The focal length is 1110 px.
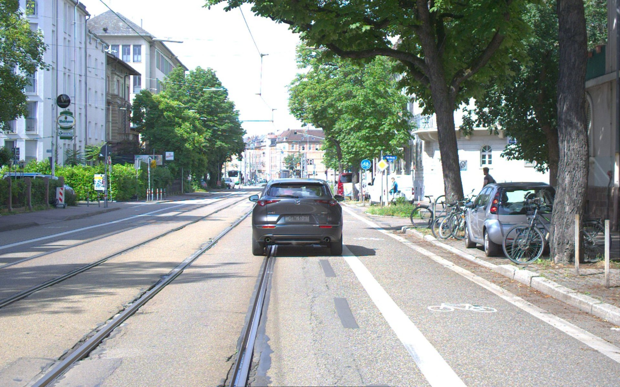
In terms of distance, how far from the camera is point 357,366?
9054 millimetres

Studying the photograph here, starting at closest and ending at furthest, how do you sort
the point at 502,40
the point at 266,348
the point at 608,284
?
the point at 266,348 < the point at 608,284 < the point at 502,40

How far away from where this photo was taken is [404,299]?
14.4 m

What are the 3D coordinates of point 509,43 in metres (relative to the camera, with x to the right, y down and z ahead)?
(5.29, -3.81, 28.99)

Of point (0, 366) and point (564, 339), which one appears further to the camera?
point (564, 339)

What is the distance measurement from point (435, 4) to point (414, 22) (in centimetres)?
72

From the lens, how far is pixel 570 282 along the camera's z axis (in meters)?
15.8

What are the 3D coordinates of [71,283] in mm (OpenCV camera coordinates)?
(-3498, 1376, 16352)

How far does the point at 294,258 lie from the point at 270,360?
12095 millimetres

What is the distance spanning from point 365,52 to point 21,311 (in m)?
22.7

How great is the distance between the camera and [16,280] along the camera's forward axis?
16.5 meters

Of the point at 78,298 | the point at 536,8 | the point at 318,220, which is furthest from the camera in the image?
the point at 536,8

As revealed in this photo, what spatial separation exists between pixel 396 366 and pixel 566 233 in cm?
895

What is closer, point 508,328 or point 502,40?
point 508,328

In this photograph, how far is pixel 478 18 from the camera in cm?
3011

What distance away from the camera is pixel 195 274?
18015mm

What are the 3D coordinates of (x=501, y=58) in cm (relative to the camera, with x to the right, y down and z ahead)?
(513, -347, 2942)

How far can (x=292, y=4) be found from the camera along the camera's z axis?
97.5 ft

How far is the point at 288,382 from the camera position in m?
8.48

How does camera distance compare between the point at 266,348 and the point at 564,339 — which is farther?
the point at 564,339

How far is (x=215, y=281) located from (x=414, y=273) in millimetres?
3652

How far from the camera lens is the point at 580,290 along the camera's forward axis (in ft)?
48.7

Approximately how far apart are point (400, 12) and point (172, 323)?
19790mm
